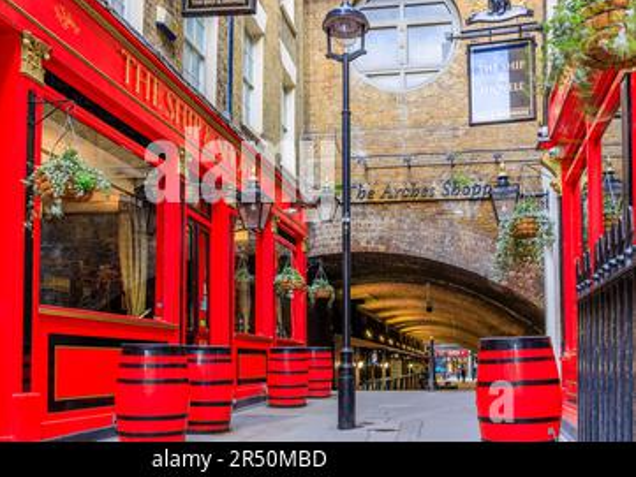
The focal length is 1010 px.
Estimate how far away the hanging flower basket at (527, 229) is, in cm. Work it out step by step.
Endpoints: (512, 229), (538, 229)
Real span ≈ 32.5 cm
Span in pixels = 538 - 512 = 26 px
Depth = focal length × real span / span in pixels = 1010 × 32.5 / 26 = 1262.5 cm
